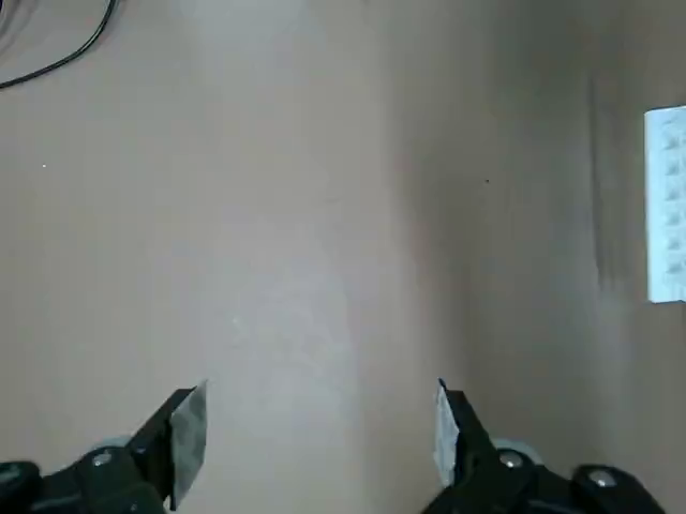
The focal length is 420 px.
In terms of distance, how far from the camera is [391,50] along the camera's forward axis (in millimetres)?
472

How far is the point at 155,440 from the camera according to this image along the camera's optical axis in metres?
0.109

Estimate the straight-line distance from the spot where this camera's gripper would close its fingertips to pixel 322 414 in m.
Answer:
0.402

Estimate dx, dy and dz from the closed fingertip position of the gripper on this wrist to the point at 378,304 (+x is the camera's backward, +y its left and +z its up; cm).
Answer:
(-35.2, -5.0, 0.0)

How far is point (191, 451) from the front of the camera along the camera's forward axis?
133 mm

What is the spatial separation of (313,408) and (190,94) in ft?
1.359

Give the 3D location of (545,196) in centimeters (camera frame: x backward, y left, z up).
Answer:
(-48.1, -23.3, 7.7)

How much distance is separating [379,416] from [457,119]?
37.2 centimetres

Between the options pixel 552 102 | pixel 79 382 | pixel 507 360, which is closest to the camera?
pixel 552 102

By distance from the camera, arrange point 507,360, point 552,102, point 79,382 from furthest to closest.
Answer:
1. point 79,382
2. point 507,360
3. point 552,102

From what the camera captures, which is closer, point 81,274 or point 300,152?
point 300,152

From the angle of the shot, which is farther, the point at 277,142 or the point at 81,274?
the point at 81,274

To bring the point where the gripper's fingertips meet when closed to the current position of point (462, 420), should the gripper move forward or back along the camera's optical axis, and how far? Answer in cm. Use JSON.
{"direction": "back", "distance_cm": 4.0}

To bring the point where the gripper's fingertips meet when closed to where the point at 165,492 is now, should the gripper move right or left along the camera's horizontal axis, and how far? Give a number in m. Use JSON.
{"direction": "left", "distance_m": 0.041}

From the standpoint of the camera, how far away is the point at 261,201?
0.502m

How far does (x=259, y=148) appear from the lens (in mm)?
494

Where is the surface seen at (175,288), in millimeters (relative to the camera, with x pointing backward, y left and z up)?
(-522, 214, -32)

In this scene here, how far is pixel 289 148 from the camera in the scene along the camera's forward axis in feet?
1.615

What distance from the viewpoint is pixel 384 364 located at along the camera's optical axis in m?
0.517

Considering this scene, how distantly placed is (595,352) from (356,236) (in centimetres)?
32.1

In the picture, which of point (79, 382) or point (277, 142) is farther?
point (79, 382)

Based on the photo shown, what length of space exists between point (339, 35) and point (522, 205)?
0.288m

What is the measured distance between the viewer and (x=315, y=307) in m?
0.514

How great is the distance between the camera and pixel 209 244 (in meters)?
0.513

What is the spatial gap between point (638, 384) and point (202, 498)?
577 mm

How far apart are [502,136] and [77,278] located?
1.810 feet

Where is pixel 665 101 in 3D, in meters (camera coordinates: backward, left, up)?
(-0.460, -0.357, 0.181)
